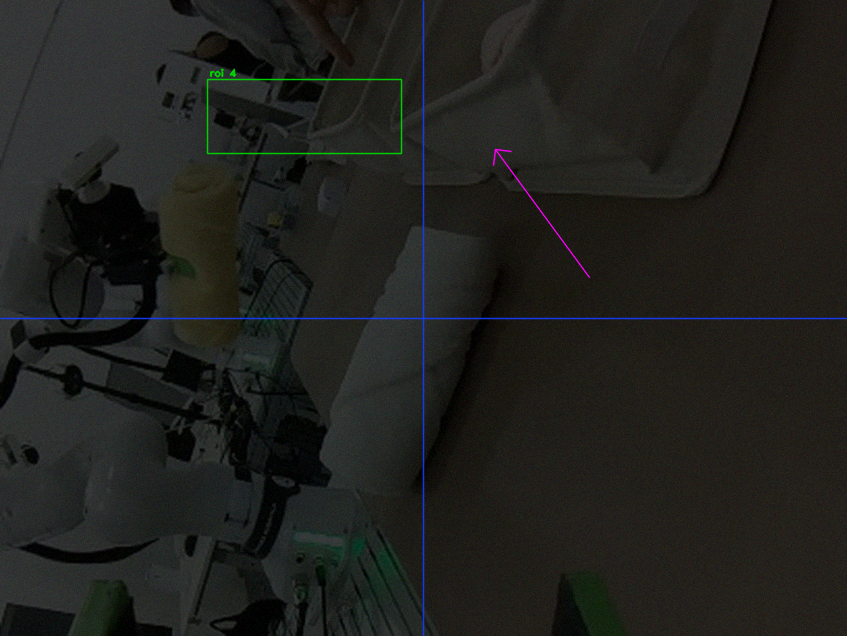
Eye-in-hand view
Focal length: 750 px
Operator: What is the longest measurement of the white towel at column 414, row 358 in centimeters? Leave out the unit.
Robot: 21.4
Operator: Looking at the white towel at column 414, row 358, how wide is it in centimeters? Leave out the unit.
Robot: 8.5
